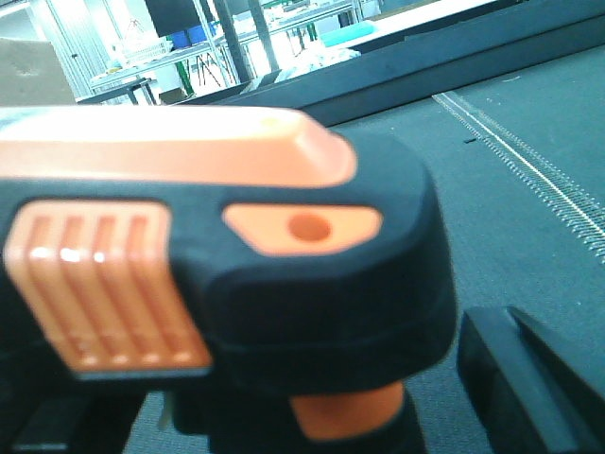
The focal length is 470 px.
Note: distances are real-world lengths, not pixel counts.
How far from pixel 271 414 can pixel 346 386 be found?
0.026 meters

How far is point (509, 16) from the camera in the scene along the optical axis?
25.31 inches

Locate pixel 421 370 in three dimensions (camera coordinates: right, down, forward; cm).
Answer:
(1.8, 2.4, 7.0)

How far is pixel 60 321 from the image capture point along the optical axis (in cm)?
6.3

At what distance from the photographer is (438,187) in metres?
0.413

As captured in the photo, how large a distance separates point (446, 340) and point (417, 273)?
0.014m

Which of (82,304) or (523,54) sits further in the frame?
(523,54)

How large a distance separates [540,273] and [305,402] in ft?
0.801

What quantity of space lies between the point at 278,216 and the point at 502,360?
0.178 feet

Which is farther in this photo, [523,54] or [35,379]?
[523,54]

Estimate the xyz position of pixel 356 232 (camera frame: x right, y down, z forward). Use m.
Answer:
(0.007, 0.002, 0.061)

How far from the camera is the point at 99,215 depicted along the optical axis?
2.45 inches

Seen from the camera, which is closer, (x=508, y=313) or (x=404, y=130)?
(x=508, y=313)

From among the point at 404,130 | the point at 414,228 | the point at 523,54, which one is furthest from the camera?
the point at 523,54

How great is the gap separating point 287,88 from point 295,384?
66.2 cm

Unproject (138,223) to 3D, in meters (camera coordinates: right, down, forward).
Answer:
(-0.021, 0.001, 0.062)

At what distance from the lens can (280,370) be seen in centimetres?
6.2

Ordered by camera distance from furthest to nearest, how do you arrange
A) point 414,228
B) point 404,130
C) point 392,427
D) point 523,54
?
1. point 523,54
2. point 404,130
3. point 392,427
4. point 414,228

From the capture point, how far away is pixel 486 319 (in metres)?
0.099

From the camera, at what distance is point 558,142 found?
424mm

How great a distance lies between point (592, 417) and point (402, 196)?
0.047m

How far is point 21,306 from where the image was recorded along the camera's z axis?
61mm

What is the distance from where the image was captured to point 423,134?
547mm
